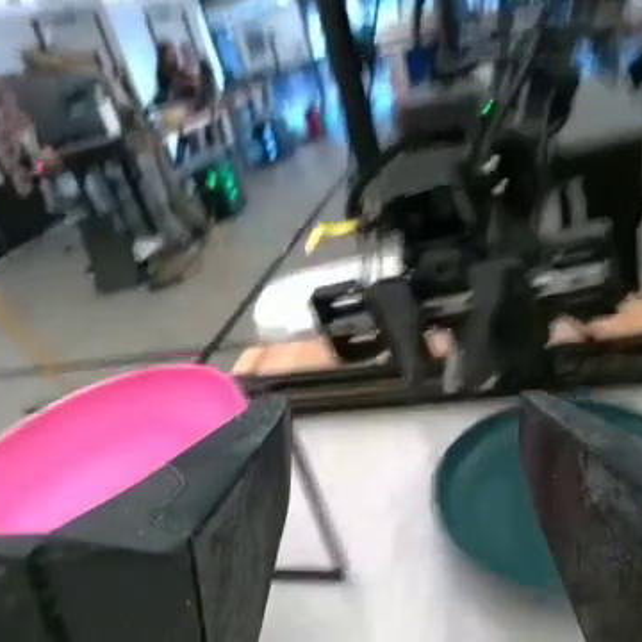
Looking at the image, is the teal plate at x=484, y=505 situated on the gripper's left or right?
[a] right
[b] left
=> a
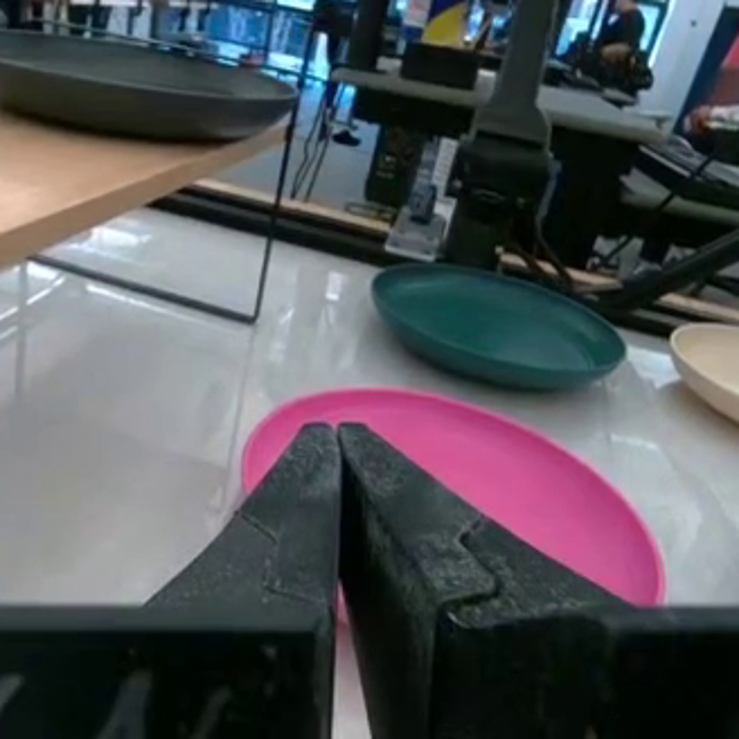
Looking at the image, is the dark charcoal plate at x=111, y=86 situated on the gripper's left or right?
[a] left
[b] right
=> a
